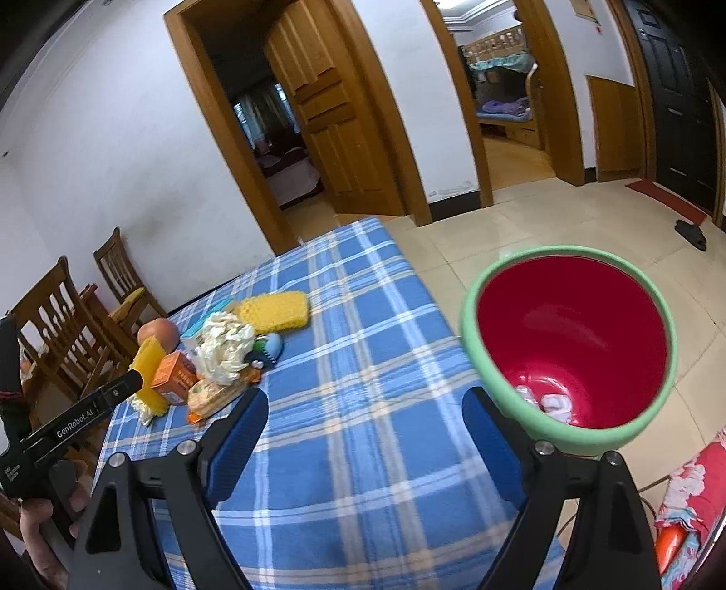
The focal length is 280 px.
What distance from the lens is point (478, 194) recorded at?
59.91 inches

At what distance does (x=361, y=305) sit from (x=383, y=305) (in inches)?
1.02

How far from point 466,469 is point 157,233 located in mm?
2002

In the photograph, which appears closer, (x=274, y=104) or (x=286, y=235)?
(x=286, y=235)

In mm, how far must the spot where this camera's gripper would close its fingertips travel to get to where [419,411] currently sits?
75

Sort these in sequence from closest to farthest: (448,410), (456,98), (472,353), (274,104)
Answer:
(448,410)
(472,353)
(456,98)
(274,104)

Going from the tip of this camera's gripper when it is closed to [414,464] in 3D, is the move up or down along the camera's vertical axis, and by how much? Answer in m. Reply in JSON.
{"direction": "down", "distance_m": 0.059}

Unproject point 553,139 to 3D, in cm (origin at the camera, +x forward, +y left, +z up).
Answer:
(148.4, -149.7, 139.6)

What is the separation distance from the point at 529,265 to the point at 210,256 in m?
1.797

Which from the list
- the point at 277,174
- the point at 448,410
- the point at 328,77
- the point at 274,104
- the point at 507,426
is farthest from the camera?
the point at 274,104

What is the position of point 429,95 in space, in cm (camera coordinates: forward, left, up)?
(113.1, -35.5, 118.8)

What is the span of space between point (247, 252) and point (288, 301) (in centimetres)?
151.2

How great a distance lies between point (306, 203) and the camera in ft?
9.943

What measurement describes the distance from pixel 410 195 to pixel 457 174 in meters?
0.323

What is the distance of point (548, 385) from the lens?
0.384 metres

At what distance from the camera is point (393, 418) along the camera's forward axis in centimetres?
19.0

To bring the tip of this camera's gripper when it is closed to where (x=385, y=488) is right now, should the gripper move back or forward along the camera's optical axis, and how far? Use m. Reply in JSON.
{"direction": "forward", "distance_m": 0.023}

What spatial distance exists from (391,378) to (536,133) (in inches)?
140.05

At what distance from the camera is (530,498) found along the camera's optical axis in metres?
0.049

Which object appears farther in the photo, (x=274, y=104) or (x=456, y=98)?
(x=274, y=104)

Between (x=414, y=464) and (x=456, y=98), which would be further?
(x=456, y=98)

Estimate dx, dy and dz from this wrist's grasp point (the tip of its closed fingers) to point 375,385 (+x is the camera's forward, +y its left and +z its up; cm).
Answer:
(8.7, -0.8, -1.9)

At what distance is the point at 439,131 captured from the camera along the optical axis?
4.159 feet

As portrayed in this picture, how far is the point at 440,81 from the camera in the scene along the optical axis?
1.073 metres

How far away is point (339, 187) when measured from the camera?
6.806ft

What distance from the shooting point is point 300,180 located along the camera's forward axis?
3048 millimetres

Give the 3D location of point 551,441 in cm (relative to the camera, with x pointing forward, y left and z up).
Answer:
(15.2, -13.5, -9.0)
